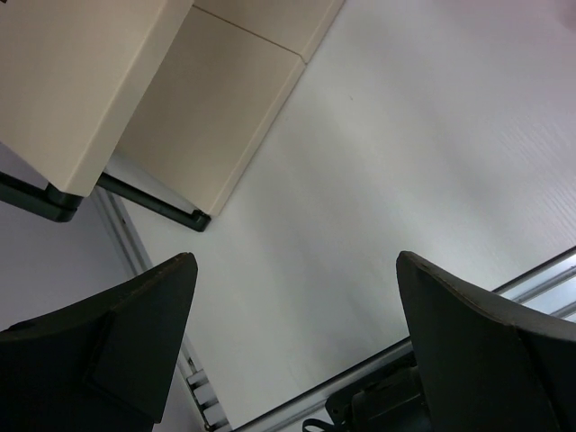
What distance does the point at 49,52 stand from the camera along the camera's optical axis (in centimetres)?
26.6

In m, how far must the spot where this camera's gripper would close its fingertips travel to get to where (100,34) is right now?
0.230

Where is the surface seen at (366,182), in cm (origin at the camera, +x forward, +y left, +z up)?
(41.9, -8.8, 4.1)

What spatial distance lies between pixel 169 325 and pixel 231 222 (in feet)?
1.140

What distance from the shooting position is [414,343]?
0.415 feet

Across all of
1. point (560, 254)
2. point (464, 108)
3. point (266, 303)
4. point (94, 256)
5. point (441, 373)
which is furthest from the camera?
point (94, 256)

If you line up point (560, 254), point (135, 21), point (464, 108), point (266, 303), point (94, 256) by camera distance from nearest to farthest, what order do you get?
1. point (135, 21)
2. point (560, 254)
3. point (464, 108)
4. point (266, 303)
5. point (94, 256)

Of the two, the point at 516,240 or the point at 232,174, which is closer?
the point at 516,240

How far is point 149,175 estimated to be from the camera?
486 mm

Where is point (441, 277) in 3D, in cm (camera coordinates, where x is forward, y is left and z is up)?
(10.8, -4.6, -1.9)

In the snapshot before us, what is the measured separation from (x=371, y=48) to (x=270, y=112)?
14.7 cm

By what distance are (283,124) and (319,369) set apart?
30.6cm

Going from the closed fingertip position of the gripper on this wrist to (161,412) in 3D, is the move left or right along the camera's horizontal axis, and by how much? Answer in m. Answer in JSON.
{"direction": "left", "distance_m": 0.044}

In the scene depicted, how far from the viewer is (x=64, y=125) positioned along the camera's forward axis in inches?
10.02

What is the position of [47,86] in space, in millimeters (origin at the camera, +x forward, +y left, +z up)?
(264, 186, 98)

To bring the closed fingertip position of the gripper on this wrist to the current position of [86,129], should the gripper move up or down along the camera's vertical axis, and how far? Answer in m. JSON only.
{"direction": "up", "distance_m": 0.081}

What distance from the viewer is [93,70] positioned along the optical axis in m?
0.251

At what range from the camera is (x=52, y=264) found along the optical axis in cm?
45.3

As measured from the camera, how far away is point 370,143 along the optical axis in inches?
16.58

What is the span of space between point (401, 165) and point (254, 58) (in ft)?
0.750

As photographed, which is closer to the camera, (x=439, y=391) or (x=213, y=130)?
(x=439, y=391)

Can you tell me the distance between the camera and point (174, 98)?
1.560 ft

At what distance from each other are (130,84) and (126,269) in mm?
366

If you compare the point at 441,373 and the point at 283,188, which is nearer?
the point at 441,373

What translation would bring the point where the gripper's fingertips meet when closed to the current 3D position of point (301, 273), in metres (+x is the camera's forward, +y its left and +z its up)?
(0.284, -0.009, -0.050)

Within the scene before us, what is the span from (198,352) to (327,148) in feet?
1.032

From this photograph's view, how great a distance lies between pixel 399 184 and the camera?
1.339 ft
